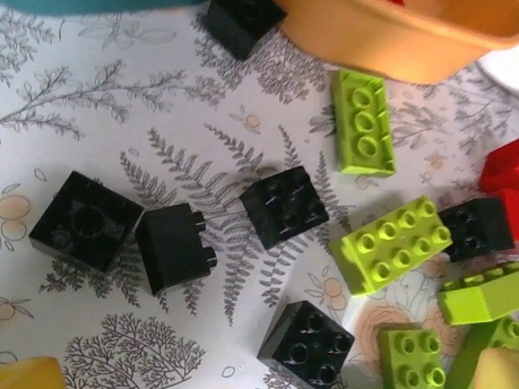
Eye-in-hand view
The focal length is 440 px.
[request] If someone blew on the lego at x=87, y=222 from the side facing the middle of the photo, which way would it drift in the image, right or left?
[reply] Left
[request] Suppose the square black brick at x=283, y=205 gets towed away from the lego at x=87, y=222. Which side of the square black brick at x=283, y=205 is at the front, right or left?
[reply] Right
